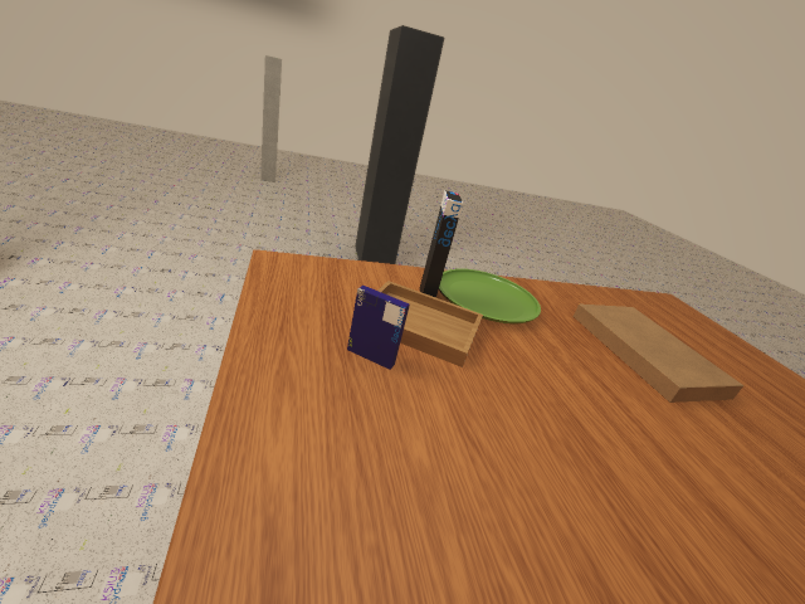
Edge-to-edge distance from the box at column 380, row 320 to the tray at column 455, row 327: 3.9 centimetres
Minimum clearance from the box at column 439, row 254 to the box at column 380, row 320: 15.1 centimetres
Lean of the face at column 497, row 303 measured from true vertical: 90 deg
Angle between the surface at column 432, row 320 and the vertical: 90 deg
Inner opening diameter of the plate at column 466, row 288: 15.3 centimetres
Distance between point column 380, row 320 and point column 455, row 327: 14.5 centimetres
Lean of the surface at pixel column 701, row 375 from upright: 90 deg
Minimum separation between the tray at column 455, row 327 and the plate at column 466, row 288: 1.0 centimetres
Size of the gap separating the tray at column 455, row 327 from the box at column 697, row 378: 18.6 centimetres
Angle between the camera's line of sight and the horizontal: 28 deg
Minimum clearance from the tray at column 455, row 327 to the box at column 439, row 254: 0.8 centimetres
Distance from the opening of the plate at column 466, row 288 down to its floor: 1.1 centimetres
